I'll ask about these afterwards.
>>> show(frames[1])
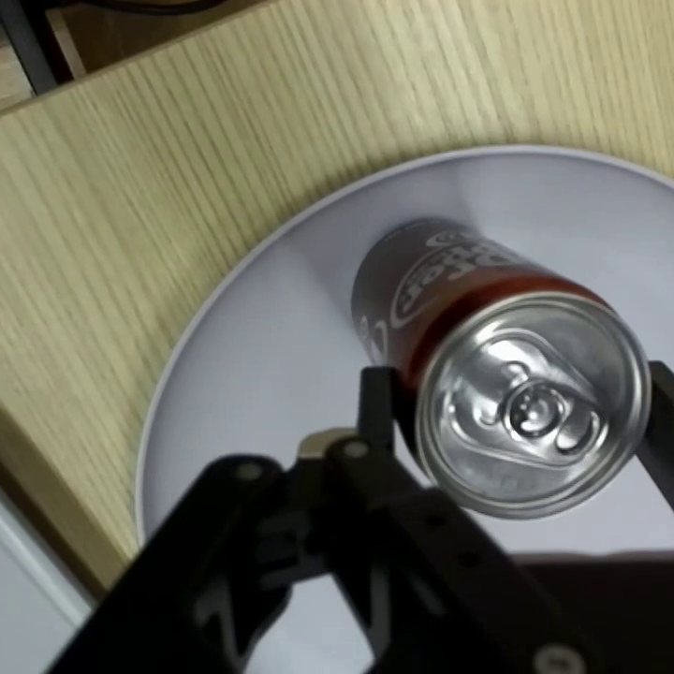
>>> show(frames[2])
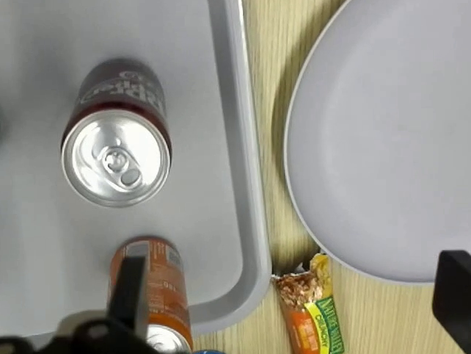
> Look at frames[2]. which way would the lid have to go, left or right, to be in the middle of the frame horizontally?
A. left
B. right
B. right
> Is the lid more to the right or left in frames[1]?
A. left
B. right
B. right
